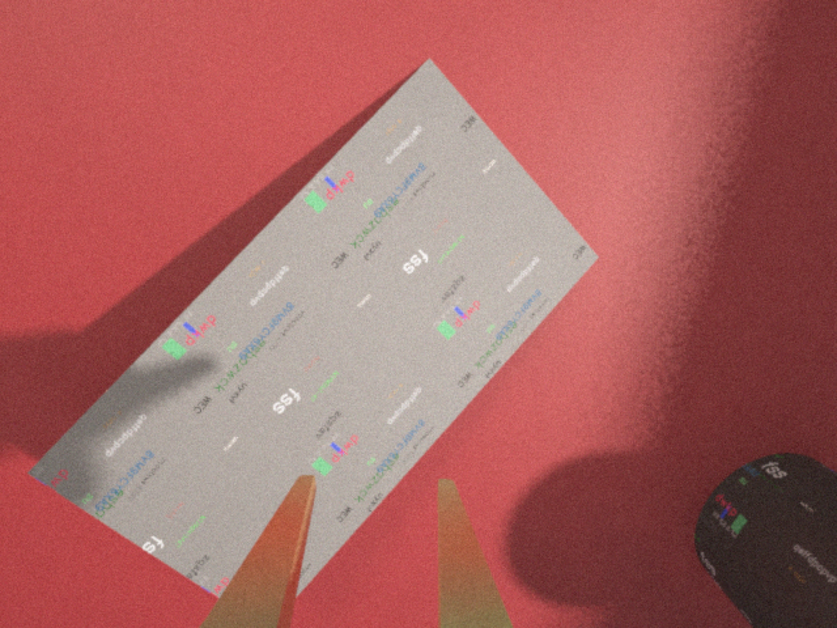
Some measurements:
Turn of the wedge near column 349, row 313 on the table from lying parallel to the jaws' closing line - 45°
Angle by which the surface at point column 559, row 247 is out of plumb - 78°
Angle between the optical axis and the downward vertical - 18°
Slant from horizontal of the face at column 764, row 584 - 89°
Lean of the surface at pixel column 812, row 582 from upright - 1°
